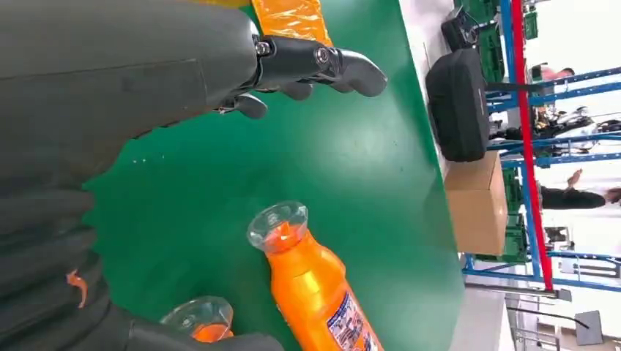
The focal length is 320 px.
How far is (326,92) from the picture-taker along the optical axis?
43.6cm

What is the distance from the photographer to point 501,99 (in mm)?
2268
